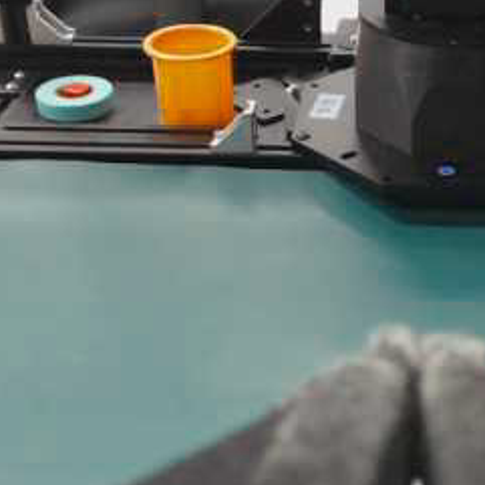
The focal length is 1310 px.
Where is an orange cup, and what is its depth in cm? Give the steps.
Position in the image: (192, 73)
Endpoints: (153, 76), (234, 76)
Apparent size = 234 - 153 = 81 px
True size ~ 5.4 cm
Distance from the camera = focal length * true size / apparent size = 1310 * 5.4 / 81 = 87.3 cm
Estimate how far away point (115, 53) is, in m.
1.004
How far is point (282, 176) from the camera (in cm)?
85.3
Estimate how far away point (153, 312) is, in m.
0.706
